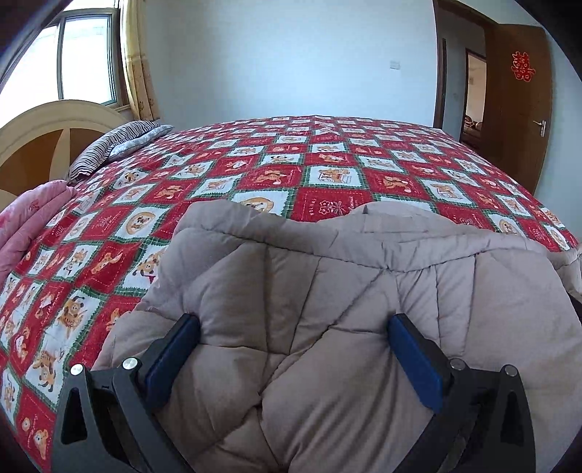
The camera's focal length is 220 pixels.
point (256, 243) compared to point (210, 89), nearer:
point (256, 243)
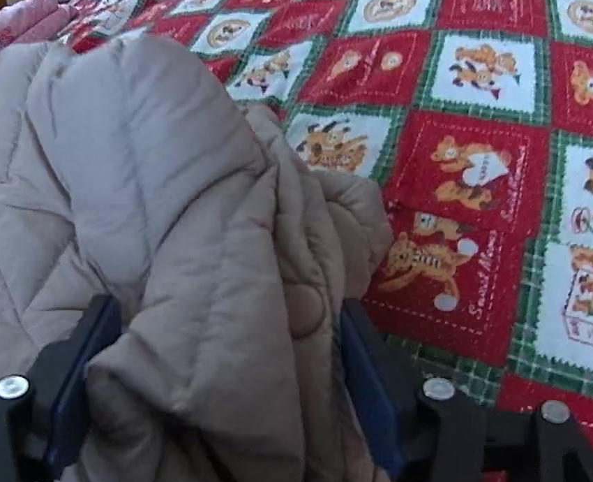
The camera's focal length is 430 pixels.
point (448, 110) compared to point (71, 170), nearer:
point (71, 170)
